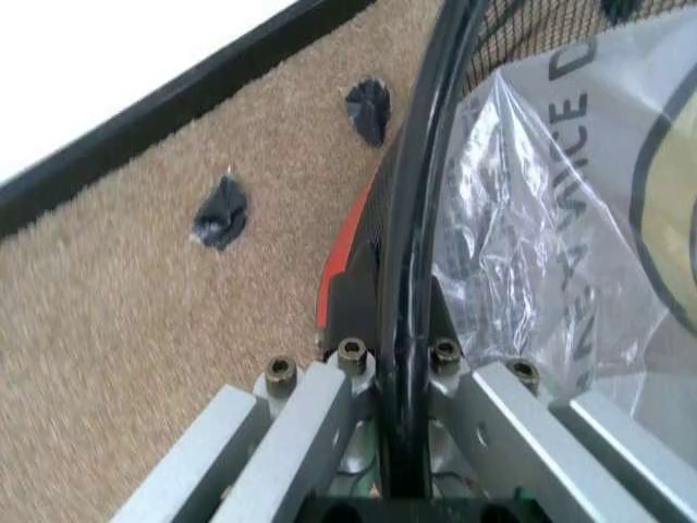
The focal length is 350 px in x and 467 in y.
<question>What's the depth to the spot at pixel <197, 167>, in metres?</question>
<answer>0.370 m</answer>
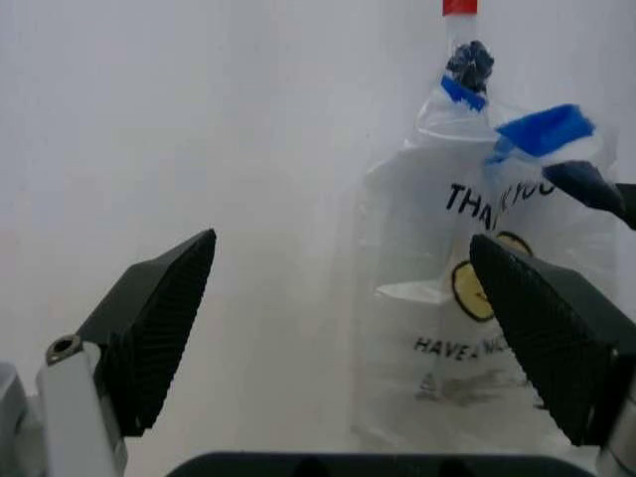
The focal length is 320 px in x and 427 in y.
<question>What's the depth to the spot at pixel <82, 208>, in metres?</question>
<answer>0.444 m</answer>
